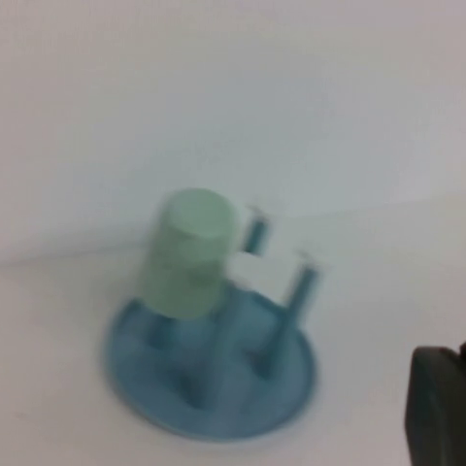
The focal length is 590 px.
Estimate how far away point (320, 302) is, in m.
0.59
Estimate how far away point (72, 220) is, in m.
0.56
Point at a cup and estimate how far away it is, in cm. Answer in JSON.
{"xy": [190, 254], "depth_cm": 43.9}
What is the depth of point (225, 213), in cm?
45.9
